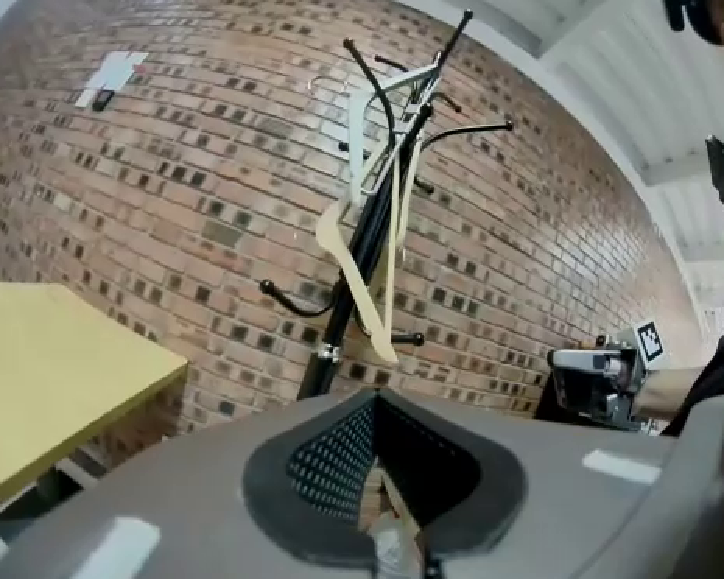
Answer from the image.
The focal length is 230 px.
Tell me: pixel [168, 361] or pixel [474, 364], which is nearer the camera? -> Should be pixel [168, 361].
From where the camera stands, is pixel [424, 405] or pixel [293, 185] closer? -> That's pixel [424, 405].
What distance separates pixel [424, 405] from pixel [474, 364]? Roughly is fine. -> The distance is about 798 mm.
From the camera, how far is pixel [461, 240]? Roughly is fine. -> Depth: 741 mm.
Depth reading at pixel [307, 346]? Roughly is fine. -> It's roughly 665 mm from the lens.
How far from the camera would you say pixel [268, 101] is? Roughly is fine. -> 613 mm, roughly.
